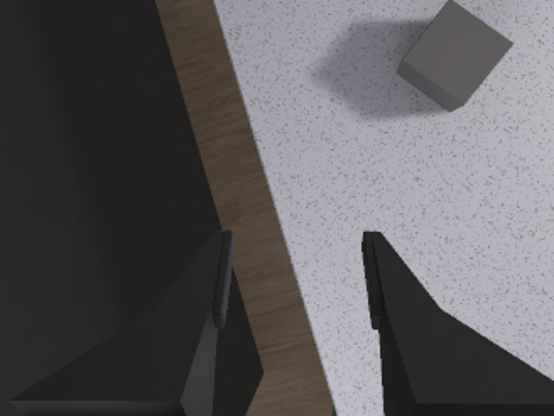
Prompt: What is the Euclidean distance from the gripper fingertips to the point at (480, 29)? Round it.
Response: 27 centimetres.

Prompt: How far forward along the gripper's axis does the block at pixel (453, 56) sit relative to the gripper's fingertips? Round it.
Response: 21 centimetres.

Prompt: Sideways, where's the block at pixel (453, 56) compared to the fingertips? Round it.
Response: 11 centimetres to the right.

